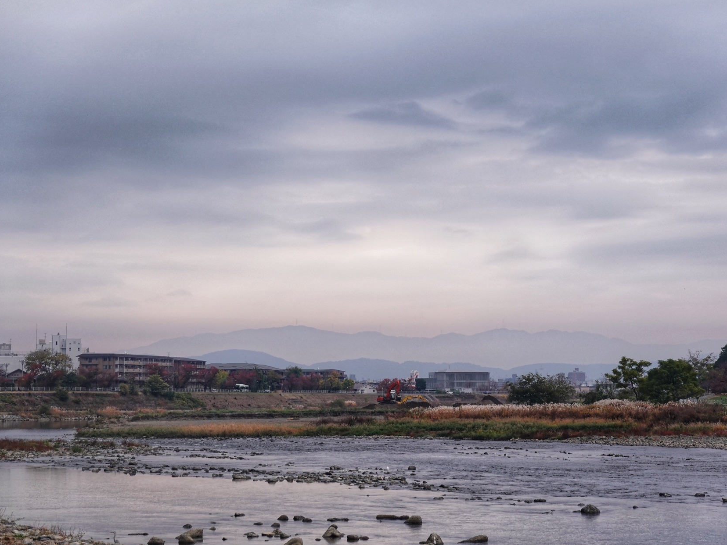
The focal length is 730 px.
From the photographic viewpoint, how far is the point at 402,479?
32.8 m

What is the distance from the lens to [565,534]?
20521mm

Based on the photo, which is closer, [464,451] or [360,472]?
[360,472]

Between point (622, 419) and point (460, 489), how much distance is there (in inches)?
1580

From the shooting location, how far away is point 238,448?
54.8m

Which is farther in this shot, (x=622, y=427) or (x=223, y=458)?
(x=622, y=427)

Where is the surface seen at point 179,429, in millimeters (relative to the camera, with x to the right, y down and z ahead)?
(-17849, 15278, 71145)

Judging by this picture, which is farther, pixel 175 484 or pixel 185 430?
pixel 185 430

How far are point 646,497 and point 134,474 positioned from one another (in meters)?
24.4

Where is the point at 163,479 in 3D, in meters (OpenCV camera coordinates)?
(-9.38, 9.75, 34.47)

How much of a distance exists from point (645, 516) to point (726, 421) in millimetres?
43529

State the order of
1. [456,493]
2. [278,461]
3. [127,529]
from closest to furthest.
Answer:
[127,529] → [456,493] → [278,461]

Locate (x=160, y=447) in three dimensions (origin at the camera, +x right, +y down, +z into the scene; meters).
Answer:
(-15.17, 13.12, 54.87)

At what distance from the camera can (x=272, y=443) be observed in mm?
59243

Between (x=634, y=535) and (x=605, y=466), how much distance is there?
19.3 m

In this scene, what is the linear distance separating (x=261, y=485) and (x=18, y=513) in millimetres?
10322

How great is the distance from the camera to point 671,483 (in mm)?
31017

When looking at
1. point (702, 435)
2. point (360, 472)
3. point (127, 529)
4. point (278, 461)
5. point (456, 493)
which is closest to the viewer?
point (127, 529)

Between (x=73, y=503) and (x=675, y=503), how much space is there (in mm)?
21692

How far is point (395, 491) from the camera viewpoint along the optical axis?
29813 millimetres

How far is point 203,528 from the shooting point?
21225mm

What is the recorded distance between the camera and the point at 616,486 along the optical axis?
1201 inches

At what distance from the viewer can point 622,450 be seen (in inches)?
1892
